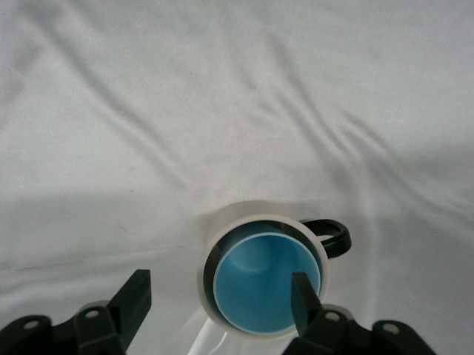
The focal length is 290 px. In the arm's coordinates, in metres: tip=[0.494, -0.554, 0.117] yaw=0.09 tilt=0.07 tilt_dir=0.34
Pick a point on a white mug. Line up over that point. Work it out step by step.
White mug: pixel (207, 276)
Where the gripper would land: (220, 267)
Offset right in the picture ≈ -0.010 m
Offset up in the picture ≈ -0.007 m
Picture right, in the arm's axes = (cos(yaw), sin(yaw)) = (cos(0.09), sin(0.09)) = (0.996, 0.090)
Picture up, in the arm's axes = (-sin(yaw), cos(yaw)) = (-0.090, 0.996)
Move = offset right × picture right + offset up × picture up = -0.010 × (0.996, 0.090) + (-0.007) × (-0.090, 0.996) = (-0.009, -0.008) m
Target = tip + move = (0.494, -0.554) + (-0.009, -0.008) = (0.485, -0.562) m
Length of the move = √((-0.009)² + (-0.008)²) = 0.012 m
Lined up to begin with (within 0.02 m)? 0.012 < 0.02, so yes
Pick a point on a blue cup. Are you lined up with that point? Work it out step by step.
Blue cup: pixel (266, 285)
Where the gripper would land: (220, 267)
Offset right in the picture ≈ 0.041 m
Offset up in the picture ≈ -0.038 m
Picture right, in the arm's axes = (cos(yaw), sin(yaw)) = (cos(0.09), sin(0.09)) = (0.996, 0.090)
Picture up, in the arm's axes = (-sin(yaw), cos(yaw)) = (-0.090, 0.996)
Move = offset right × picture right + offset up × picture up = 0.041 × (0.996, 0.090) + (-0.038) × (-0.090, 0.996) = (0.044, -0.034) m
Target = tip + move = (0.494, -0.554) + (0.044, -0.034) = (0.538, -0.588) m
Length of the move = √(0.044² + (-0.034)²) = 0.056 m
Lined up (within 0.02 m)? 0.056 ≥ 0.02, so no
